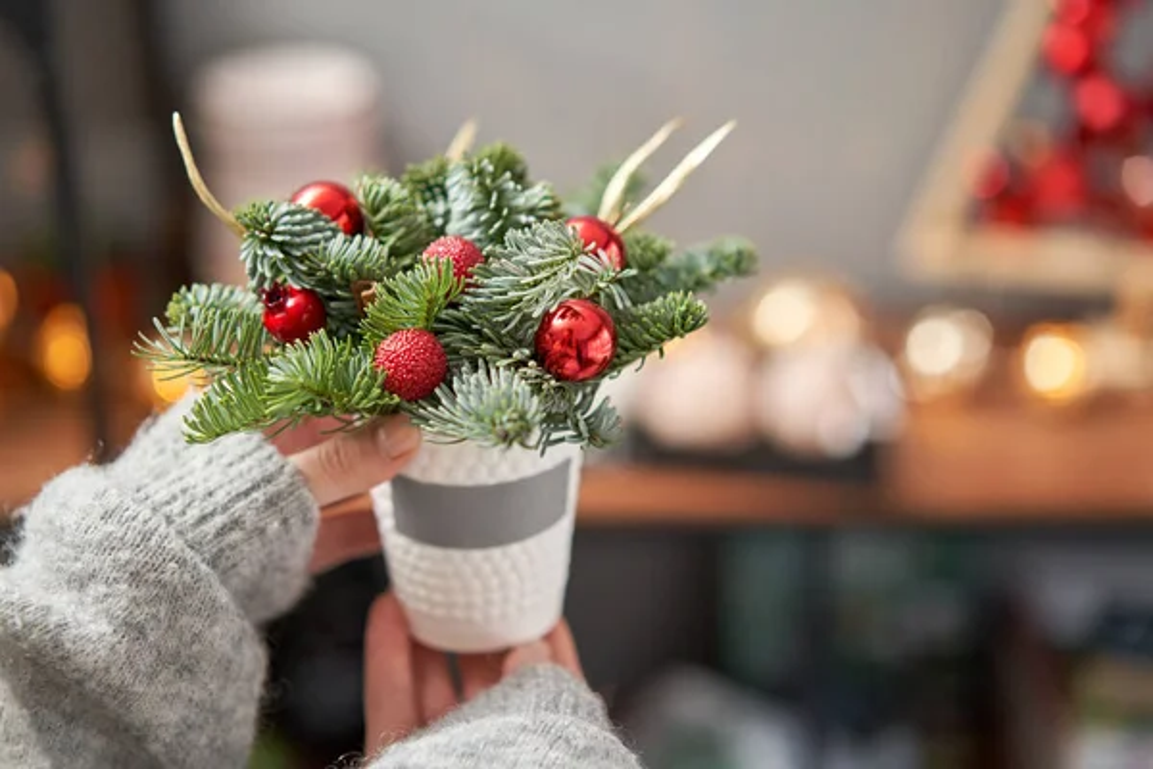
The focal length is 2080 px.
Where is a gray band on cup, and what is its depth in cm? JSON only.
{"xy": [481, 510], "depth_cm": 83.5}
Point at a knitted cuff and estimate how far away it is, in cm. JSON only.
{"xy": [227, 508], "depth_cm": 79.5}
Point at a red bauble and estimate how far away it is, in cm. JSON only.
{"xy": [575, 341], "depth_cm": 74.1}
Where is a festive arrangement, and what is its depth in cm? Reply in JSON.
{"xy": [450, 354], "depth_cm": 76.9}
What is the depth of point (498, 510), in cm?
83.5
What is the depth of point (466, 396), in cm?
72.9
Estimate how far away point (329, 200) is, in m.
0.791
